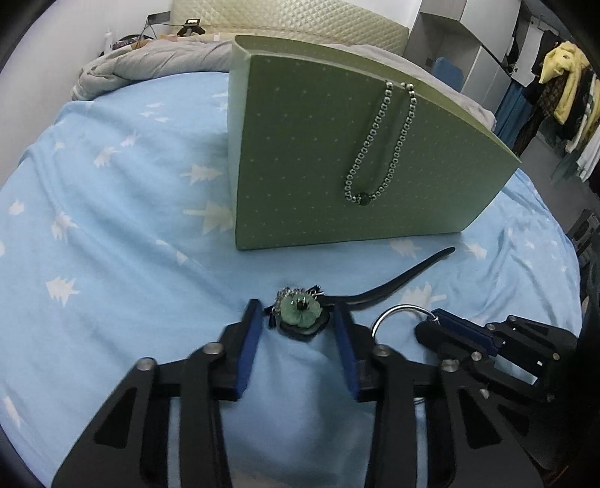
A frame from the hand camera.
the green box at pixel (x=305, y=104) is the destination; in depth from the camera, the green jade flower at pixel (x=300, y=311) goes closer
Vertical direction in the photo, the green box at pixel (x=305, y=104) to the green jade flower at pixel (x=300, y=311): down.
